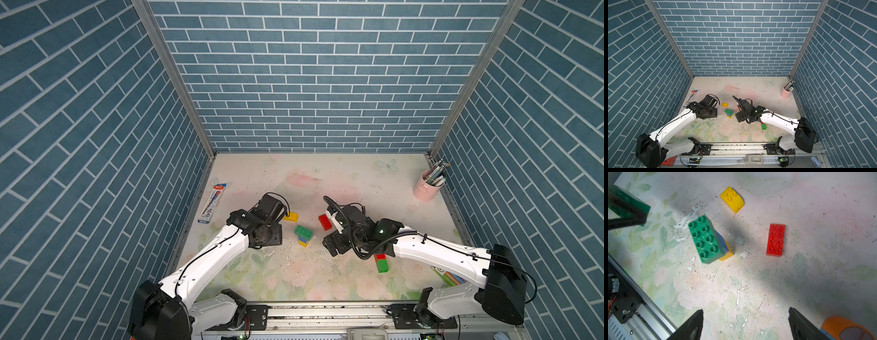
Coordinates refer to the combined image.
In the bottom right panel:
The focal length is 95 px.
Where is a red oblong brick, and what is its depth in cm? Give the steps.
Location: (775, 239)
Opposite edges: (773, 256), (778, 224)
Apparent size = √((778 - 773)² + (256 - 224)²) = 32 px
Actual size ≈ 6.6 cm
Distance from the camera = focal length × actual size / apparent size = 95 × 6.6 / 32 = 19.6 cm
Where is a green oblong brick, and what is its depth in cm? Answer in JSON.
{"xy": [705, 238], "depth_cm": 13.4}
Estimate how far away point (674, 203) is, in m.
0.28
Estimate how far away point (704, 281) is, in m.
0.23
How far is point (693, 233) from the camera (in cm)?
13.9
